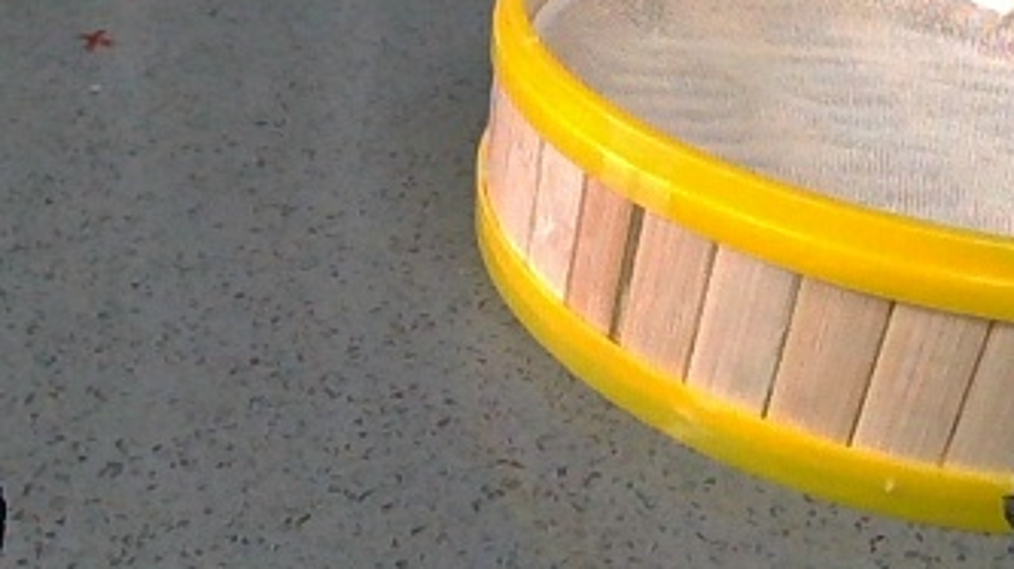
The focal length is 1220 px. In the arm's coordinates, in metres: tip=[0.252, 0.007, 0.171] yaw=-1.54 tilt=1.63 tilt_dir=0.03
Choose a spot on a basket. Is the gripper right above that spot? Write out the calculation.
Basket: at (854, 351)
Going straight down, the gripper lands: below the image
Gap right in the image ≈ 0.084 m
Gap up in the image ≈ 0.119 m
Image right, in the arm's axes = (cos(yaw), sin(yaw)) = (cos(-1.54), sin(-1.54)) = (0.031, -1.000)
Image up, in the arm's axes = (-sin(yaw), cos(yaw)) = (1.000, 0.031)
Move = gap right × image right + gap up × image up = 0.084 × (0.031, -1.000) + 0.119 × (1.000, 0.031) = (0.122, -0.080) m
Target = tip + move = (0.252, 0.007) + (0.122, -0.080) = (0.374, -0.073) m
Length of the move = √(0.122² + (-0.080)²) = 0.146 m
Lined up (within 0.02 m)? 0.146 ≥ 0.02, so no
